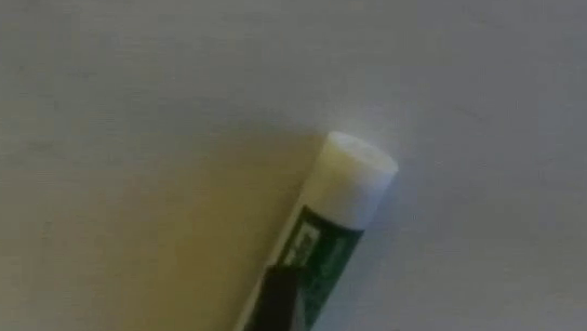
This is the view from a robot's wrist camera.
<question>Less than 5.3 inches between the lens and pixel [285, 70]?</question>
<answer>No</answer>
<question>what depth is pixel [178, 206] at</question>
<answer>Roughly 7.9 inches</answer>
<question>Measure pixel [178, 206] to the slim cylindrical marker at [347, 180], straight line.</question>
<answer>Roughly 1.8 inches</answer>
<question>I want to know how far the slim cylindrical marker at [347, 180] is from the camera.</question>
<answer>Roughly 7.2 inches</answer>
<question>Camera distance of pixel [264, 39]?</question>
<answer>Roughly 7.4 inches</answer>
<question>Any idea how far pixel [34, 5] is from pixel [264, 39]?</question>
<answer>Roughly 2.1 inches</answer>
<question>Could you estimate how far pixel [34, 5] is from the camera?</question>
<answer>Roughly 7.5 inches</answer>
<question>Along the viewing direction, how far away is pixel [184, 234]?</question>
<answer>Roughly 8.0 inches</answer>
